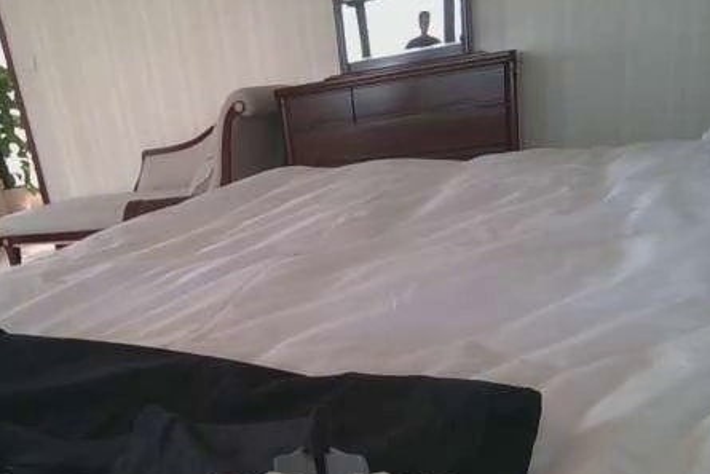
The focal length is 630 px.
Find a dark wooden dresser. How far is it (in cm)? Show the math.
Position in the image: (447, 109)
Edge pixels: (286, 136), (516, 99)
Size in pixels = sqrt((516 - 286)**2 + (136 - 99)**2) = 233 px
Real size ~ 112.3 cm
Distance = focal length * real size / size in pixels = 630 * 112.3 / 233 = 303.6 cm
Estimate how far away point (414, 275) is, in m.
0.643
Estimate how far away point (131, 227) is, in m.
1.129
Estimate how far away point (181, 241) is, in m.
0.993
